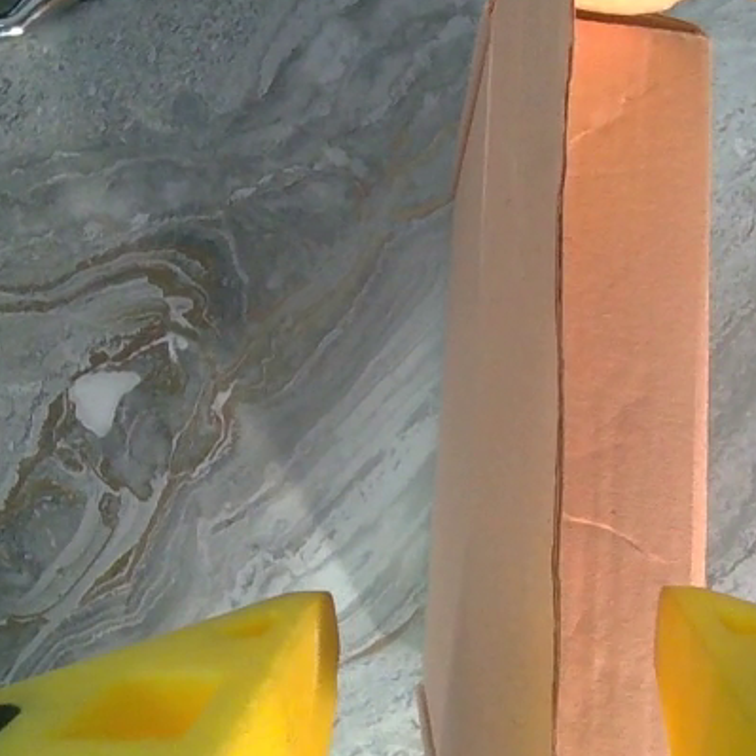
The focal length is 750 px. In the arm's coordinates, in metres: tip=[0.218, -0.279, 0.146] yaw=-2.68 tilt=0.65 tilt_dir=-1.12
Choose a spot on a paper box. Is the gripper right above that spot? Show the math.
Paper box: at (569, 516)
Going straight down, the gripper lands at: (491, 591)
Offset right in the image ≈ 0.012 m
Offset up in the image ≈ 0.014 m
Image right, in the arm's axes = (cos(yaw), sin(yaw)) = (cos(-2.68), sin(-2.68)) = (-0.895, -0.445)
Image up, in the arm's axes = (-sin(yaw), cos(yaw)) = (0.445, -0.895)
Move = offset right * image right + offset up * image up = 0.012 * (-0.895, -0.445) + 0.014 * (0.445, -0.895) = (-0.005, -0.018) m
Target = tip + move = (0.218, -0.279) + (-0.005, -0.018) = (0.213, -0.297) m
Length of the move = sqrt((-0.005)^2 + (-0.018)^2) = 0.019 m
Lined up (within 0.02 m)? 0.019 < 0.02, so yes
